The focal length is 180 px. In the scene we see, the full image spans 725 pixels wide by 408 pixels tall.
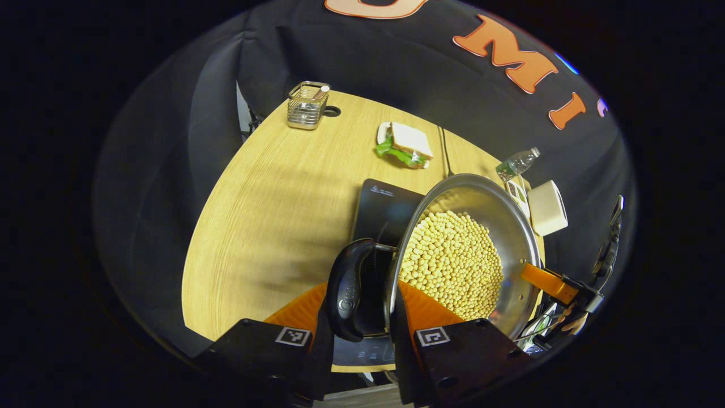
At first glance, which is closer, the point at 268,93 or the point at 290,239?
the point at 290,239

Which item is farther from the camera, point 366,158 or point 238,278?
point 366,158

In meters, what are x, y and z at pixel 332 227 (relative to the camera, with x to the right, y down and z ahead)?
(-0.040, 0.032, 0.234)

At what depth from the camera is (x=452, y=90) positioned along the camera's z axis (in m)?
0.389

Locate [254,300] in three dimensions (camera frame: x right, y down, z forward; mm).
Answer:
(-135, 133, 167)

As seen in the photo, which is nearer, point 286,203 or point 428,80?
point 286,203

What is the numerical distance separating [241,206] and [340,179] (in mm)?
150

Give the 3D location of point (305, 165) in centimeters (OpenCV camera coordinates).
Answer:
(-8.8, -7.0, 25.8)

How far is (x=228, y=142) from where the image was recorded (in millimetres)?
487

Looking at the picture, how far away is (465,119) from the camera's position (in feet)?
1.570

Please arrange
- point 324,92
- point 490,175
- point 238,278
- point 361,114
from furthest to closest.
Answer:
point 490,175 > point 361,114 > point 324,92 > point 238,278

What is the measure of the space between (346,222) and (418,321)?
0.181 m

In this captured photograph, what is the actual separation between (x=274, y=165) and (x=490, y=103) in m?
0.635

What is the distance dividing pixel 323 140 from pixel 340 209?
0.147m

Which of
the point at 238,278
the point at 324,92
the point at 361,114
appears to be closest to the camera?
the point at 238,278

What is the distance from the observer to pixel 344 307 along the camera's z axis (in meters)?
0.090

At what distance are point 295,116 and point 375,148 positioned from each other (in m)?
0.158

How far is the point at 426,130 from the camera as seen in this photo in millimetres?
424

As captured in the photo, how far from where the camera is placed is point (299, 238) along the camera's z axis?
214 millimetres

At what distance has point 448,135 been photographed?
45.4cm

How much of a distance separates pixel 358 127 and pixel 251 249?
1.013ft

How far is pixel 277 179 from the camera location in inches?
9.23

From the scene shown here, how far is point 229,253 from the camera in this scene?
179 millimetres
